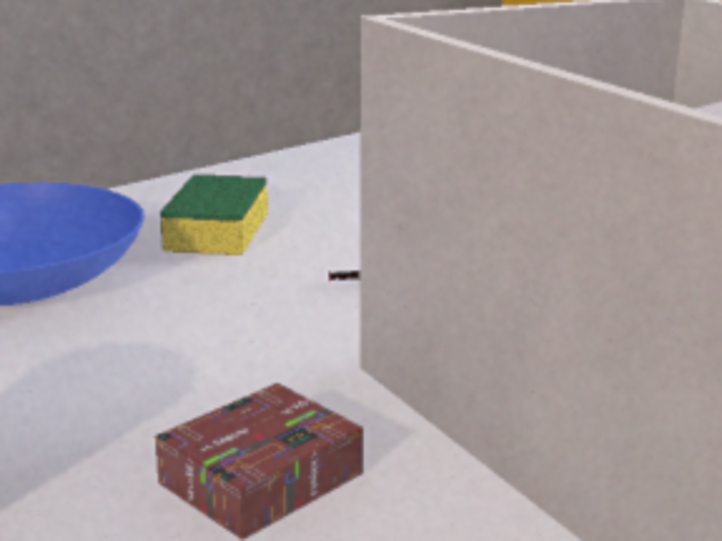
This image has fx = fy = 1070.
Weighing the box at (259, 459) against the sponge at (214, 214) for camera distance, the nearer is the box.
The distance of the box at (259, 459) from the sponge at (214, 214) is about 348 mm.
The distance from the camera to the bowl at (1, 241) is 859 mm.
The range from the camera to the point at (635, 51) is 704 mm.
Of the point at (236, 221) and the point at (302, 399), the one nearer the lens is the point at (302, 399).
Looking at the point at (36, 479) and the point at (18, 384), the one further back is the point at (18, 384).
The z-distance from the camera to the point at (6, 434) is 614 mm.
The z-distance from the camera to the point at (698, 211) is 409 mm.
